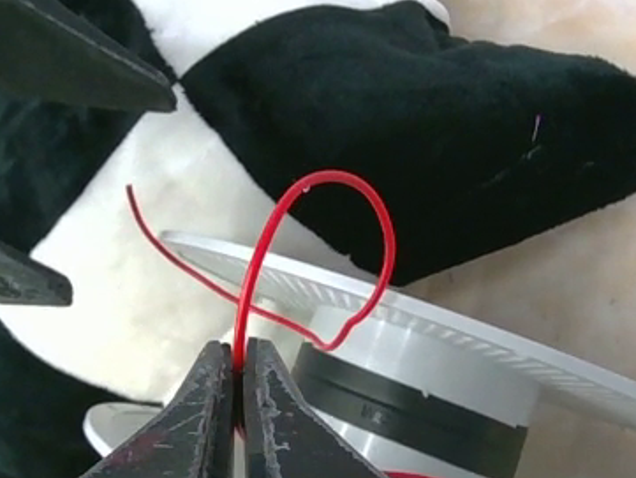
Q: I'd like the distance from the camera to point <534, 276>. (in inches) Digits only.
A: 14.4
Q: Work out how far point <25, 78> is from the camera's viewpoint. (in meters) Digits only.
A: 0.248
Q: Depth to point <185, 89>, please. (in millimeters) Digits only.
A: 317
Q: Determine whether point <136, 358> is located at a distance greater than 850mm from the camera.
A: No
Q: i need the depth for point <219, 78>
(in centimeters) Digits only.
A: 31.3
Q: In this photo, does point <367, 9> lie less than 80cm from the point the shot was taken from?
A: Yes
